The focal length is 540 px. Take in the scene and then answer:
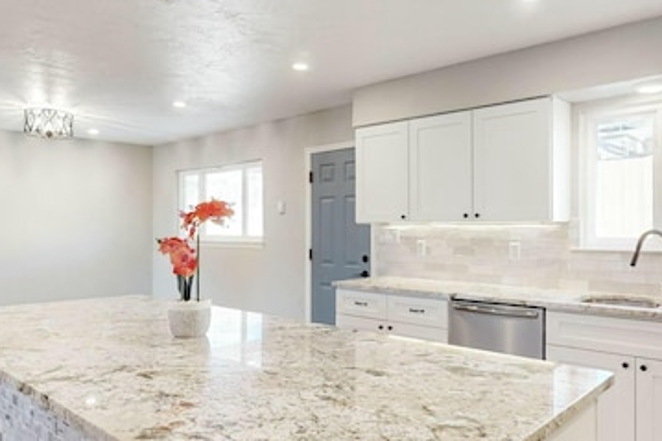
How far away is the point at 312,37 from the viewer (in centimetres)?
312

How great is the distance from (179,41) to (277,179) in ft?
8.02

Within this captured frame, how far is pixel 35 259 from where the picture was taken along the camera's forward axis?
5.78m

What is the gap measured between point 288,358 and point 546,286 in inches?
101

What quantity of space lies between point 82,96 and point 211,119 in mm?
1316

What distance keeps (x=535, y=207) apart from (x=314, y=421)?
8.85 ft

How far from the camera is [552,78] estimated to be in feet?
11.0

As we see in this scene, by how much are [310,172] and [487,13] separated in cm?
253

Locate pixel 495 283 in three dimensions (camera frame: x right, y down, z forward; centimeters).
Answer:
(110, 43, 385)

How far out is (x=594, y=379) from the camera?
4.76 ft

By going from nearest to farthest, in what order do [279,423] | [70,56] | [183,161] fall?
[279,423]
[70,56]
[183,161]

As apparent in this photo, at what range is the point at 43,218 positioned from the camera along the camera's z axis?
5858mm

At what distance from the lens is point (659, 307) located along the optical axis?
9.99 feet

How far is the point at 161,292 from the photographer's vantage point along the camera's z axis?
267 inches

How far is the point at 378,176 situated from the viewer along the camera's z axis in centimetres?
412

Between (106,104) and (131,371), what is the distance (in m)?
3.71

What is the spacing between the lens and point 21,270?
5.65 metres

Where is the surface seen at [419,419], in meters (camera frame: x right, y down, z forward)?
(0.17, 0.40, 1.10)

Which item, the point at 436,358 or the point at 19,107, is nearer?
the point at 436,358

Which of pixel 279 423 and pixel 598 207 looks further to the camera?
pixel 598 207

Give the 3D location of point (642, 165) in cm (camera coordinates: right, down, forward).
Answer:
(183, -33, 347)

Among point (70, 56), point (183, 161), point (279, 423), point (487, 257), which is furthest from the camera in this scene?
point (183, 161)
